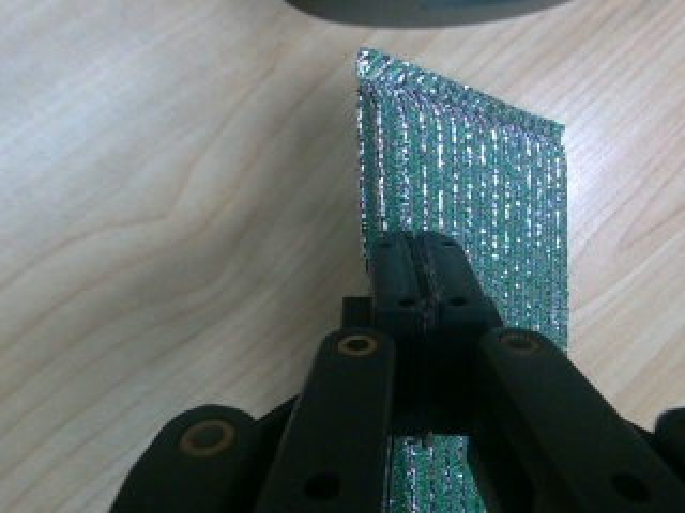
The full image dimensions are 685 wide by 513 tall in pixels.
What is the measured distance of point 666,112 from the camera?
0.18 meters

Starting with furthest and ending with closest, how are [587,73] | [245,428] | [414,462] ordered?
[587,73] → [414,462] → [245,428]

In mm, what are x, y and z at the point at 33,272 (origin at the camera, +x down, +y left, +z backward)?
(5, 91, -141)

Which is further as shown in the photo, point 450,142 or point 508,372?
point 450,142

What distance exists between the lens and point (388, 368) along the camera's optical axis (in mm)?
69

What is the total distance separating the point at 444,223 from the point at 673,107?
0.383ft

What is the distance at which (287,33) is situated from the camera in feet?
0.49

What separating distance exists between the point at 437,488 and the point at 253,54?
0.14m

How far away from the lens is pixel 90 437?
14.7 centimetres

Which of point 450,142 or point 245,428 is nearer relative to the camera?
point 245,428

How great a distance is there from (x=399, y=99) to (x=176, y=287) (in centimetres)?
8.8

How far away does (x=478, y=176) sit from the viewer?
5.85 inches

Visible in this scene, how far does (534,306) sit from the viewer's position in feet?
0.54

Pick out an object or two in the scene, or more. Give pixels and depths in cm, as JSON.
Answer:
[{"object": "glittery green pouch", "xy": [469, 201], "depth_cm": 14.7}]

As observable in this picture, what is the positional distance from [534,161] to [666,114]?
0.07 metres

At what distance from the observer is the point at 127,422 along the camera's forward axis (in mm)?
148

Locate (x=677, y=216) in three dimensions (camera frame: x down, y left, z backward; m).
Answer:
(-0.016, -0.136, -0.180)

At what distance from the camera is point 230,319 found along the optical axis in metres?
0.15
